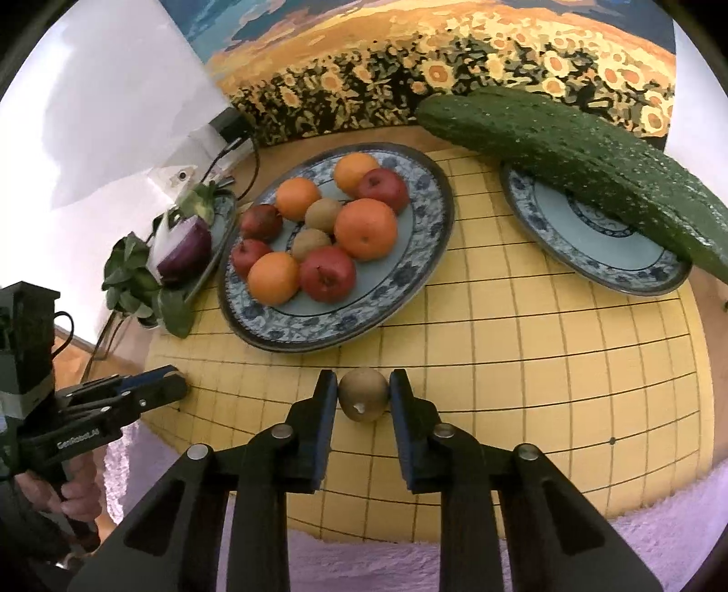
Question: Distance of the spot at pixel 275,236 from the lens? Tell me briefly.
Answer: The spot at pixel 275,236 appears at a camera distance of 7.9 in.

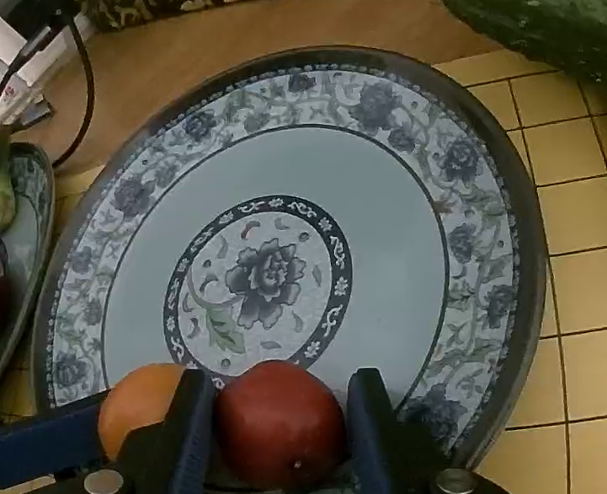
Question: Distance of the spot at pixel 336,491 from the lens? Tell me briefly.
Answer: The spot at pixel 336,491 appears at a camera distance of 4.7 in.

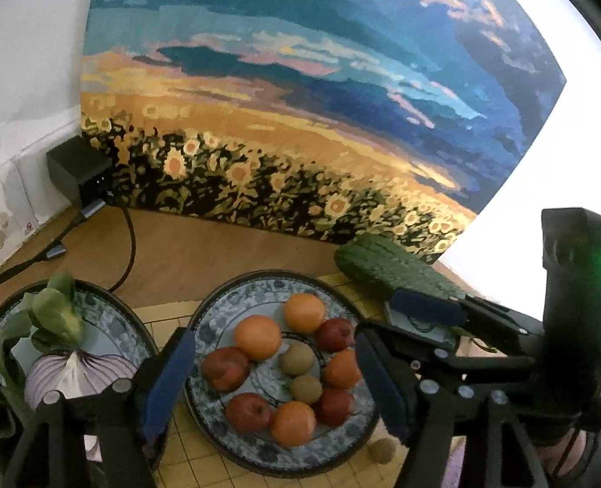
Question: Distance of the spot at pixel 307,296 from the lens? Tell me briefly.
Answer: The spot at pixel 307,296 appears at a camera distance of 8.6 in.

